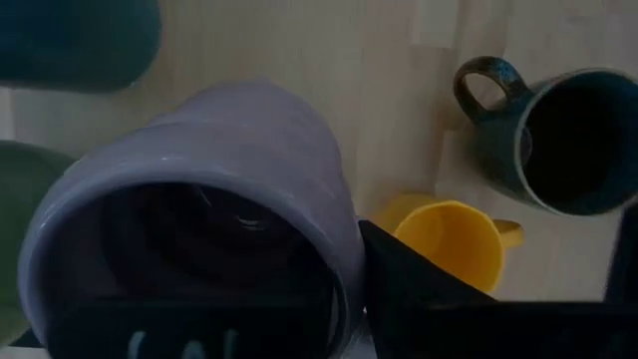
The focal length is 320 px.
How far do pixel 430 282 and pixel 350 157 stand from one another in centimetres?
26.3

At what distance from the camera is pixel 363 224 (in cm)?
10.2

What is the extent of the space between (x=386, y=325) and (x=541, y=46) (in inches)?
13.91

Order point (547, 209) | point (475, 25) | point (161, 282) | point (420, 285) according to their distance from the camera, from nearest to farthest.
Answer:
point (420, 285)
point (161, 282)
point (547, 209)
point (475, 25)

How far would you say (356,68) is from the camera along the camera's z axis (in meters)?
0.32

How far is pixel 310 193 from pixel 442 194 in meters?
0.28

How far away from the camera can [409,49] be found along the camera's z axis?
1.028 ft

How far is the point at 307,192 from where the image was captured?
0.07 m

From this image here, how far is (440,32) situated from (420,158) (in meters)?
0.12

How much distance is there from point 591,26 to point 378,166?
0.25 m

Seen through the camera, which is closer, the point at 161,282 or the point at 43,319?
the point at 43,319

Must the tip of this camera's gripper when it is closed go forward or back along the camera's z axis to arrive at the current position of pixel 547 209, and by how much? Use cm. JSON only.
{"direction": "forward", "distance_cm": 11.3}

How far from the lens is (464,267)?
0.877ft

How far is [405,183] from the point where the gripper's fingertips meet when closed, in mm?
232

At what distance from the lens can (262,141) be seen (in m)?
0.08

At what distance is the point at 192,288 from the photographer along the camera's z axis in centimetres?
11.8

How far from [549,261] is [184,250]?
0.37 meters

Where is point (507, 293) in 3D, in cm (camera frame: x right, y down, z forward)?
(19.9, 11.9, 34.2)

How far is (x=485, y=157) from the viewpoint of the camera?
0.27 m

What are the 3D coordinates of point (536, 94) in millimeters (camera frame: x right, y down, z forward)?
(142, -58, 211)

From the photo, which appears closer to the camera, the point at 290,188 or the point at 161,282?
the point at 290,188

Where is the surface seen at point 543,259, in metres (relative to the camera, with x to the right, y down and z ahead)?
(0.235, 0.082, 0.338)

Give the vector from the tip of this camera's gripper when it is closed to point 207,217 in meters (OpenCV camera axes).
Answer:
(-0.058, -0.004, 0.027)

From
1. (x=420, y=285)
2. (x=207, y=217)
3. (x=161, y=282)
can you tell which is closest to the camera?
(x=420, y=285)

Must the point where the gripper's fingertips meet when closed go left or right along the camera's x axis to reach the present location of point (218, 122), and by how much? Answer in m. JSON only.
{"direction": "left", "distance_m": 0.036}

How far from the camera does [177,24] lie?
1.017ft
